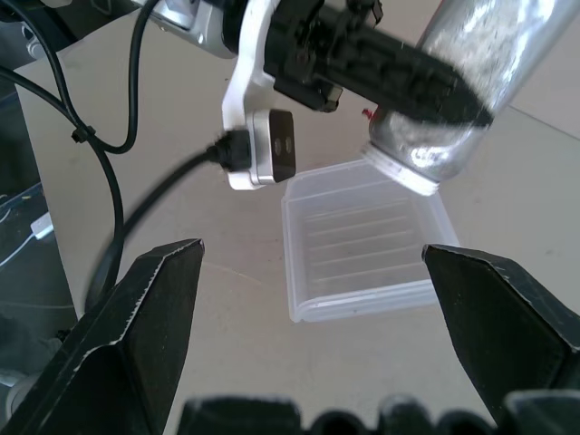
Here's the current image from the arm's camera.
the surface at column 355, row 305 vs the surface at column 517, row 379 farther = surface at column 355, row 305
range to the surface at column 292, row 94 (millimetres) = 185
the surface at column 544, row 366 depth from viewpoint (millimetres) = 61
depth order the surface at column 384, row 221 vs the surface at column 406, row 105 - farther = surface at column 384, row 221
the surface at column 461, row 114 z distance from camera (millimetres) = 160
